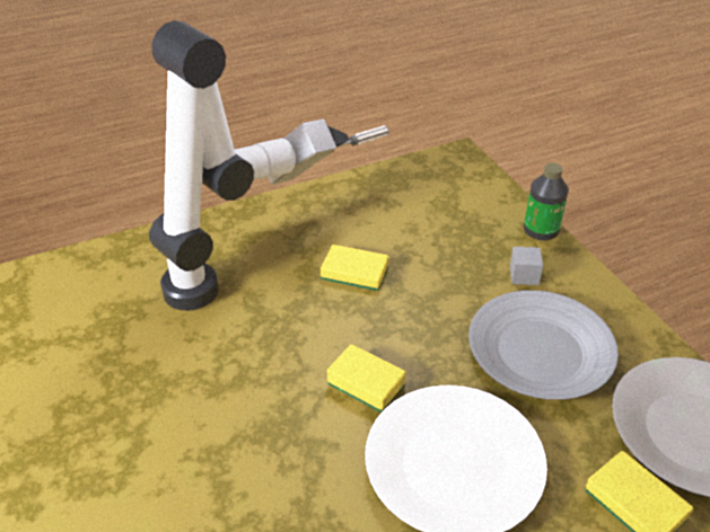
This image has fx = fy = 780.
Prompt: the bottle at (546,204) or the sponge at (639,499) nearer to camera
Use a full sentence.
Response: Looking at the bottle at (546,204) and the sponge at (639,499), the camera sits closer to the sponge.

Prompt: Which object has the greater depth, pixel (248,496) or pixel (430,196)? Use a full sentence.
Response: Comparing pixel (430,196) and pixel (248,496), the more distant object is pixel (430,196).

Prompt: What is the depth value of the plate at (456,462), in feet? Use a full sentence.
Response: The plate at (456,462) appears at a camera distance of 3.4 feet.

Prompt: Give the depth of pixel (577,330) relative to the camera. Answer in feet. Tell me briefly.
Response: Pixel (577,330) is at a depth of 3.9 feet.

